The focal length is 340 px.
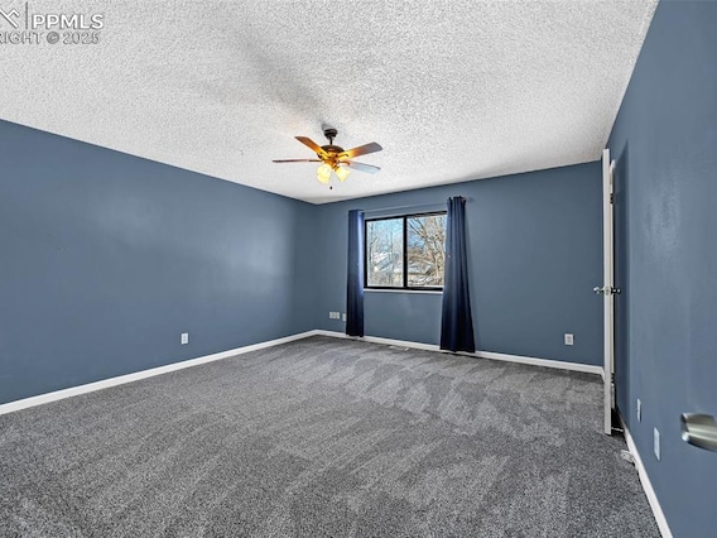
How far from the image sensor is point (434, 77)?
85.7 inches

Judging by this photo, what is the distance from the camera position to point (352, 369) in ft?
12.9

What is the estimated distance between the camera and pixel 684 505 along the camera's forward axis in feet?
4.18

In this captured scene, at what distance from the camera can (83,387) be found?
314cm

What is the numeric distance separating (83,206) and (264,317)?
2.61m

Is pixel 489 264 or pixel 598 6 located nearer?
pixel 598 6

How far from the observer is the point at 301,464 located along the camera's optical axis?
6.61 feet

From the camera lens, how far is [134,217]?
3.59 metres

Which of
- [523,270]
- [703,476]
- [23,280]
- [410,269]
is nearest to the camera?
[703,476]

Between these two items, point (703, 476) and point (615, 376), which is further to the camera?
point (615, 376)

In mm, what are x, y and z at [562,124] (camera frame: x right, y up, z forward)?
(1725, 1227, 2938)

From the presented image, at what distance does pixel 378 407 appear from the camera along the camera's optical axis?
2867mm

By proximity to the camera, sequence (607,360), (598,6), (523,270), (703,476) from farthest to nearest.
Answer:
1. (523,270)
2. (607,360)
3. (598,6)
4. (703,476)

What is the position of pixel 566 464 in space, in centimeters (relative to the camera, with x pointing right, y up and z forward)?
(121, -114, 203)

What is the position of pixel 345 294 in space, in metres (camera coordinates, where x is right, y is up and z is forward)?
(-0.23, -0.44, 5.78)

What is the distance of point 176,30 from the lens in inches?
68.7

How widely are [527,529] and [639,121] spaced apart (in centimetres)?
220

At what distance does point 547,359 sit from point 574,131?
253cm

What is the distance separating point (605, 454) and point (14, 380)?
4.41 meters

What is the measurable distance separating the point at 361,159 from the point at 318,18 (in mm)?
2186

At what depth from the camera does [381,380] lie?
11.6 ft

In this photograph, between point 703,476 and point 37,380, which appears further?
point 37,380

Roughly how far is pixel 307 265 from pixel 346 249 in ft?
2.47
